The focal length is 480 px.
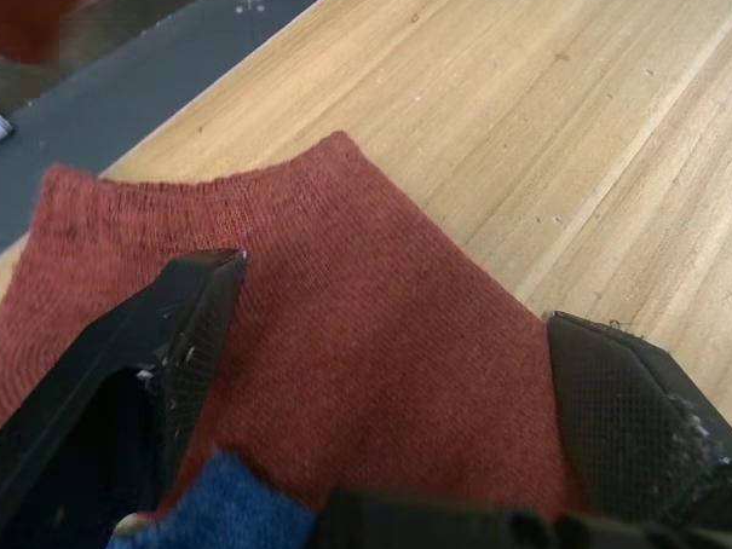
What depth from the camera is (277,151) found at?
0.130 m

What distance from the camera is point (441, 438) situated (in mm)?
92

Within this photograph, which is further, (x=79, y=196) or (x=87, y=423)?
(x=79, y=196)

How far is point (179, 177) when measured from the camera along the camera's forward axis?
0.413ft

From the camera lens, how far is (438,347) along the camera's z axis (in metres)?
0.100

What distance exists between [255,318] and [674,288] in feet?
0.321

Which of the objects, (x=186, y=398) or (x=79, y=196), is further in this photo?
(x=79, y=196)

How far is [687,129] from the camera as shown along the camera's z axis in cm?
13.0

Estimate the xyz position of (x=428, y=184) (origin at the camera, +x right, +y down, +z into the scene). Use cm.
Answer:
(1.7, -2.4, 12.6)

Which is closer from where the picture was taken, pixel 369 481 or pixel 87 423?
pixel 87 423

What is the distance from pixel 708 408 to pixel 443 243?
0.204 ft

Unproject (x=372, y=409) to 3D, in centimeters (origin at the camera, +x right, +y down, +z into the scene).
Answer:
(0.1, 2.6, 9.4)

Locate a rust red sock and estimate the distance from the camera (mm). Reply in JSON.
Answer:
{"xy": [346, 308], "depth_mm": 102}

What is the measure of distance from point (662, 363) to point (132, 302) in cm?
8.2

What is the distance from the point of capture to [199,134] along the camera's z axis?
13.3 centimetres

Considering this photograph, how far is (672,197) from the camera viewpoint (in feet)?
0.406

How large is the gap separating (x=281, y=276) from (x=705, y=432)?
0.258ft

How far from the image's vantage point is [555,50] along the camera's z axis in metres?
0.143
